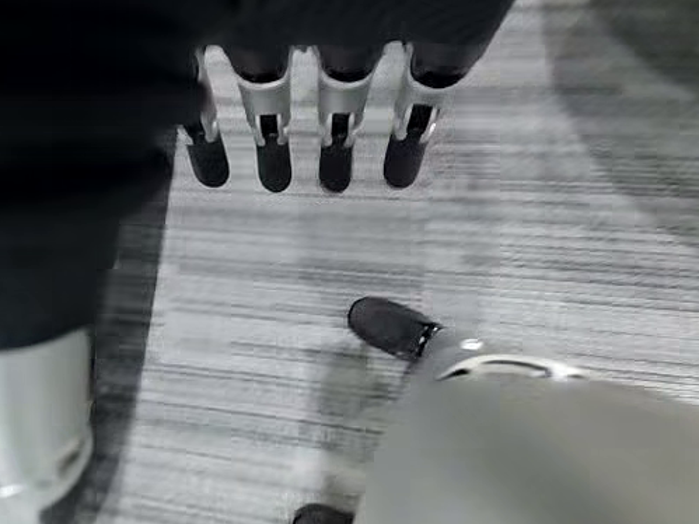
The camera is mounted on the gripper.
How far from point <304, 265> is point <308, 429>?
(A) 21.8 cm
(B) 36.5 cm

(A)

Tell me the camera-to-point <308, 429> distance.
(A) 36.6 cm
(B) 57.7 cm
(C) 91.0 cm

(B)

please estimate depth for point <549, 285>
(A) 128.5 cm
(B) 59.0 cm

(B)

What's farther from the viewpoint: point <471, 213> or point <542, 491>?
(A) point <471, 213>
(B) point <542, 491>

(A)

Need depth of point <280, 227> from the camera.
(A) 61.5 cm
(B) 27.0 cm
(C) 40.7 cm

(A)

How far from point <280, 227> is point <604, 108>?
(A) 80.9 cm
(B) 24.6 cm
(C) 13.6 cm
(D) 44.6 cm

(D)

